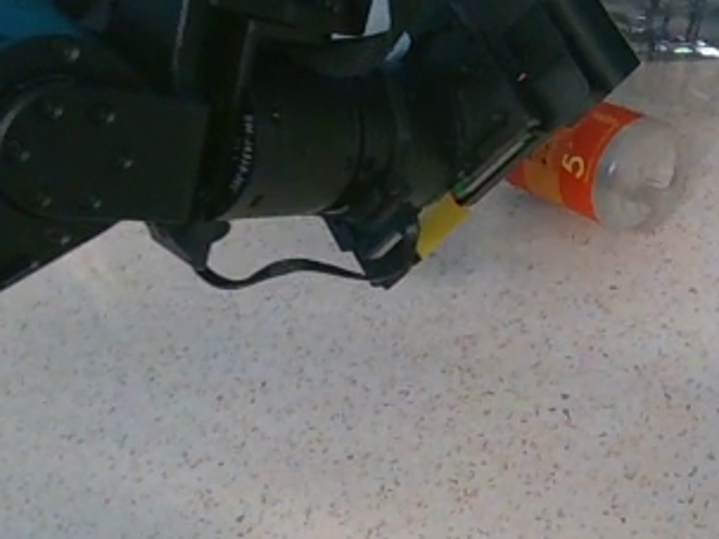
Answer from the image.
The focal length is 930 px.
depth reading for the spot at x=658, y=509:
37.8 centimetres
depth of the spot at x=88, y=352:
58.7 centimetres
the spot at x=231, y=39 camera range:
27.7 centimetres
